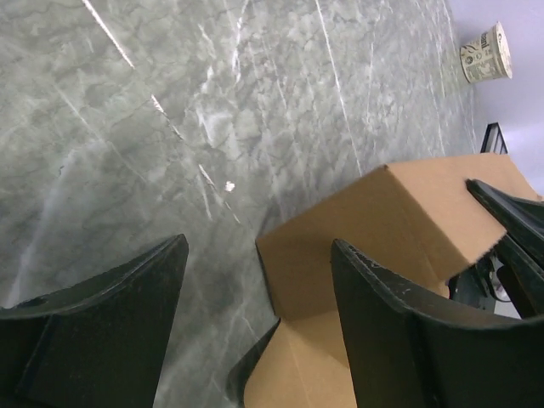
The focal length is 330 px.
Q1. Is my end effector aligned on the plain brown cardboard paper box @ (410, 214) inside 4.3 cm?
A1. No

